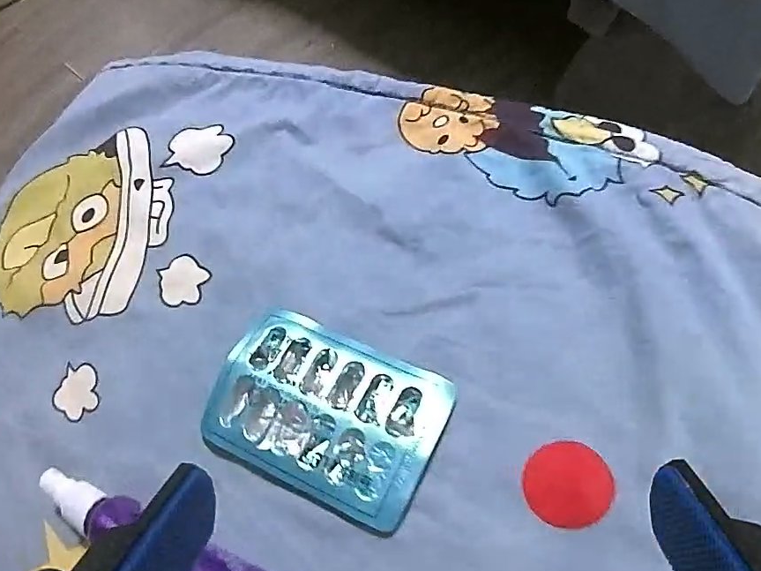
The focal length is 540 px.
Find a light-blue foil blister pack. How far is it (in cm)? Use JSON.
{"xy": [333, 419], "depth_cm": 21.6}
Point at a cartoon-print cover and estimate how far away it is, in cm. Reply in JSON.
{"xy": [608, 288], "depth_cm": 24.2}
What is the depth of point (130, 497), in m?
0.208
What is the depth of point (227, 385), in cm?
22.3
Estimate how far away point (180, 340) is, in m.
0.242
